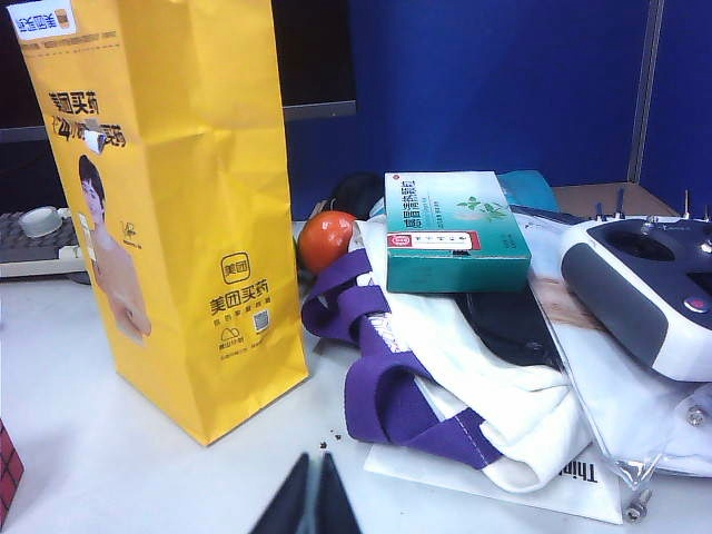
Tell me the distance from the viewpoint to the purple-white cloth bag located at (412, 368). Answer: Approx. 12.6 inches
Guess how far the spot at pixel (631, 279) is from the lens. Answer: Approx. 12.8 inches
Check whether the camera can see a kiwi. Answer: No
